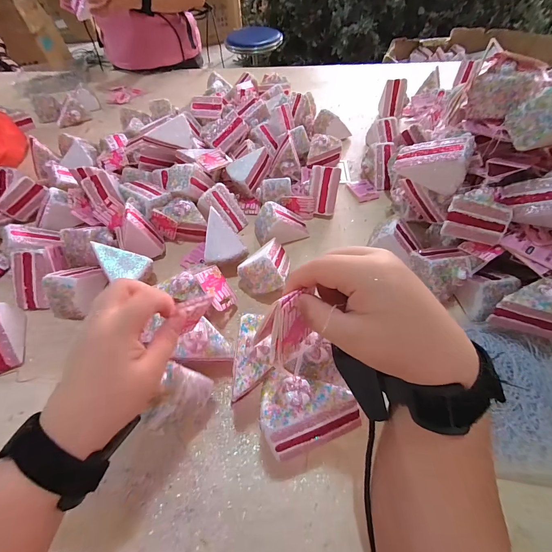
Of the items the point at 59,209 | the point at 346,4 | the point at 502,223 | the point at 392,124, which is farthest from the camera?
the point at 346,4

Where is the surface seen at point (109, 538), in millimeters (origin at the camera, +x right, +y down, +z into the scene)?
(-161, 249, 306)

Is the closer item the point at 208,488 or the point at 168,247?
the point at 208,488

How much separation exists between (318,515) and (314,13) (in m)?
2.947

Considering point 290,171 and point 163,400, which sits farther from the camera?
point 290,171

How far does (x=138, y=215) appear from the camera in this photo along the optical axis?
1.505 feet

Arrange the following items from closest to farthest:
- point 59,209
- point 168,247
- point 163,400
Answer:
point 163,400 < point 59,209 < point 168,247

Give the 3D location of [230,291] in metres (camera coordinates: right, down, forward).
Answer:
(-0.066, 0.019, 0.425)

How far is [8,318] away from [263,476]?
38.5 centimetres

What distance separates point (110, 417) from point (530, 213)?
0.496m

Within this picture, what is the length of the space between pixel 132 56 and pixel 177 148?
67.2 cm

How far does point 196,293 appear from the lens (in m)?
0.407

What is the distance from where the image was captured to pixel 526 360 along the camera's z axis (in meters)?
0.380

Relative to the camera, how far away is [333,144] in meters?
0.600

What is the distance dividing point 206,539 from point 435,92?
956mm

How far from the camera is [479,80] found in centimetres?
38.5

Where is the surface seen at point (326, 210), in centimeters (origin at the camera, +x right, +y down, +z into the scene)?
(9.1, -12.3, 54.0)

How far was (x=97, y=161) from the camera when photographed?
0.590 meters

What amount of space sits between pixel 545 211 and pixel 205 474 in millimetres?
491

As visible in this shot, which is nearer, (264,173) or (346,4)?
(264,173)

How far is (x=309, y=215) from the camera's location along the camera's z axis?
1.785ft

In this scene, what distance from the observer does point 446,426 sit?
0.196m

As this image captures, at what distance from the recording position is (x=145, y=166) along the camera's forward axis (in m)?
0.572
